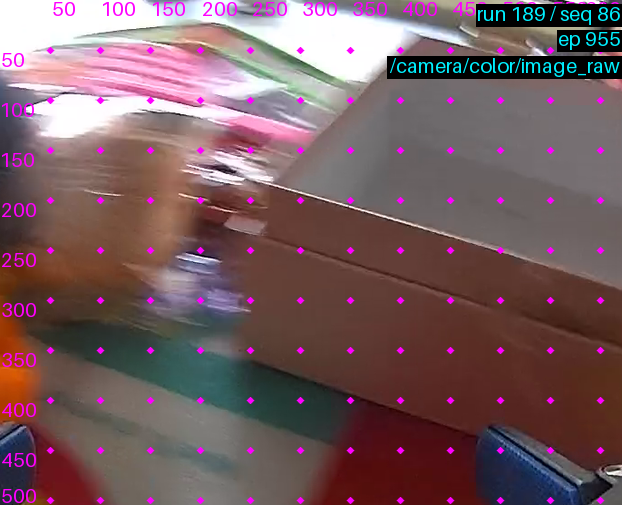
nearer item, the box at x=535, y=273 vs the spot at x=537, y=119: The box at x=535, y=273
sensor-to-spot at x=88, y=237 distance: 8.8 inches
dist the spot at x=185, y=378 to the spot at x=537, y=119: 9.2 inches
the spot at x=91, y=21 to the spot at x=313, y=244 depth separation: 86.8 inches
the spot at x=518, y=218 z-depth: 13.0 inches
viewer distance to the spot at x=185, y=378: 8.7 inches
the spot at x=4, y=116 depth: 9.2 inches
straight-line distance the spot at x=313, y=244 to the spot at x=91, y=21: 99.1 inches
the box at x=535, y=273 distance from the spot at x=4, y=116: 7.6 inches
